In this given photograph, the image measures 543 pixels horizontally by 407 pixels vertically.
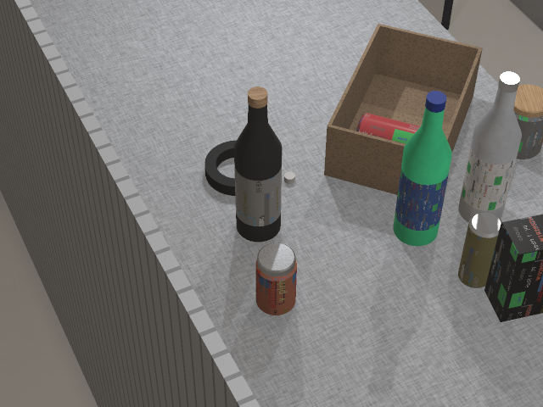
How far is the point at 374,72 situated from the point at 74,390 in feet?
3.725

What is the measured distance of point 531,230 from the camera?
5.226ft

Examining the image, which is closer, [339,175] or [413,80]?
[339,175]

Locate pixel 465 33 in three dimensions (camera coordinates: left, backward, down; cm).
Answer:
(-65.0, -357.0, -57.0)

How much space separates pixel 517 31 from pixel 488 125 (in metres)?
2.012

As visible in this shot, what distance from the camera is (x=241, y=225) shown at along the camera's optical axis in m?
1.783

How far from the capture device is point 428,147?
1.639m

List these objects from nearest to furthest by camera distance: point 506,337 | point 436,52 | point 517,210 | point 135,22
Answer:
point 506,337
point 517,210
point 436,52
point 135,22

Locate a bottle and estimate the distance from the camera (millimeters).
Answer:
[423, 177], 1669 millimeters

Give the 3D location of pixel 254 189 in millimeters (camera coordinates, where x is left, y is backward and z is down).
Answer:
(28, -1700, -22)

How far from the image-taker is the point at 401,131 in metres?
1.878

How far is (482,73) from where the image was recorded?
6.858 ft

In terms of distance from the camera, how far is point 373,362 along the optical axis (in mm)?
1634

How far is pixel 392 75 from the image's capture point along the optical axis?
2071 mm

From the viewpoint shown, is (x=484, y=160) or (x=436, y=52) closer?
(x=484, y=160)

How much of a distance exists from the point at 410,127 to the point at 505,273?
14.57 inches

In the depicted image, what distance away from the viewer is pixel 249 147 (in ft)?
5.411

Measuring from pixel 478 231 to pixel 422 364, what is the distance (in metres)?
0.221
